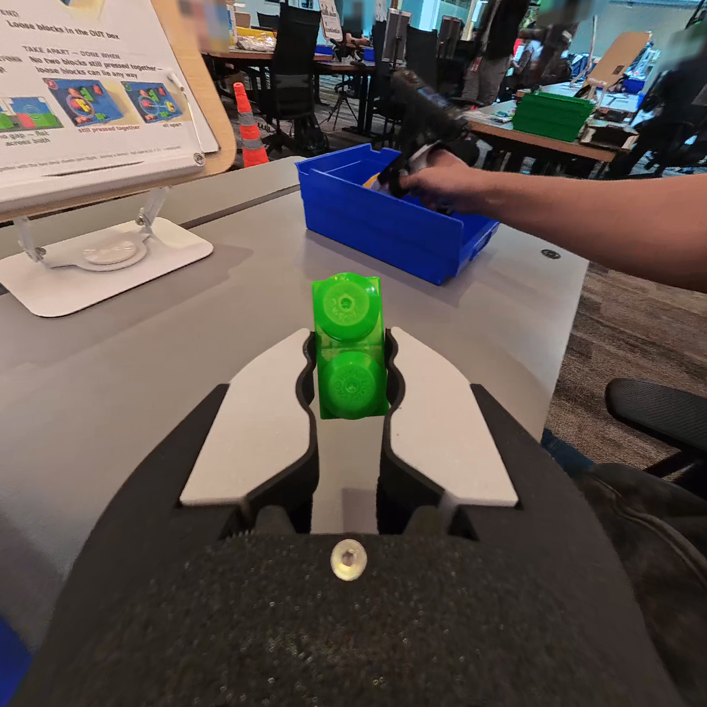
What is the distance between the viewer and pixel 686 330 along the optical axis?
1615mm

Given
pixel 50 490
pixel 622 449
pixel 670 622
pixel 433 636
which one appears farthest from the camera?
pixel 622 449

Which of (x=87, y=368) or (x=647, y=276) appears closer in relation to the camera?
(x=87, y=368)

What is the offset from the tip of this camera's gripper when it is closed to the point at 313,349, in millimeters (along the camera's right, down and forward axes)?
(-15, 8, -20)

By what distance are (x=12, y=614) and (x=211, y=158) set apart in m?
0.439

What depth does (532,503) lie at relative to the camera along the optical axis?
61 millimetres

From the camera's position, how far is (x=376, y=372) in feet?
0.385

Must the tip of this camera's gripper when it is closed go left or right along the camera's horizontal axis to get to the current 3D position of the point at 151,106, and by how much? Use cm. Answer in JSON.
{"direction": "left", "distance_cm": 21.4}

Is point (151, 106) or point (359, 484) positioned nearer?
point (359, 484)

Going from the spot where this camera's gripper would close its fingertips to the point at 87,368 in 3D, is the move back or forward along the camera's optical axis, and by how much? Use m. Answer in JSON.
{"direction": "forward", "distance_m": 0.146}

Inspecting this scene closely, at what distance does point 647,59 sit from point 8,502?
235.25 inches

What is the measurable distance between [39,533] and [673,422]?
583mm

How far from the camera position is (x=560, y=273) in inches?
19.60

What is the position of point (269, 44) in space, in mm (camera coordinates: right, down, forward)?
(-652, -2409, 2309)

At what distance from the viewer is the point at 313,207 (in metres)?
0.489

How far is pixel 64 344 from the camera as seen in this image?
1.011 ft

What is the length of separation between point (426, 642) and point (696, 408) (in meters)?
0.489

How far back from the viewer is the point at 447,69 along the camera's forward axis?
90.46 inches

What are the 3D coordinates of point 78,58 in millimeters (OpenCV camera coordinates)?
(-253, -272, 273)

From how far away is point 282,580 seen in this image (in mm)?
47

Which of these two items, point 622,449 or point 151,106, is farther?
point 622,449

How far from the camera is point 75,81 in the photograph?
27.2cm

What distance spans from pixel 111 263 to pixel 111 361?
0.178m

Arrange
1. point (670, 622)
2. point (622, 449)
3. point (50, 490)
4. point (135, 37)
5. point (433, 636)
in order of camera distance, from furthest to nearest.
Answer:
point (622, 449), point (135, 37), point (670, 622), point (50, 490), point (433, 636)

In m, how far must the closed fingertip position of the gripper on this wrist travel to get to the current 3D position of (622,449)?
1.426

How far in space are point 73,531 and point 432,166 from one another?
0.551m

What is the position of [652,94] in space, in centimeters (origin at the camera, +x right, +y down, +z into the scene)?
(259.2, -225.0, 257.3)
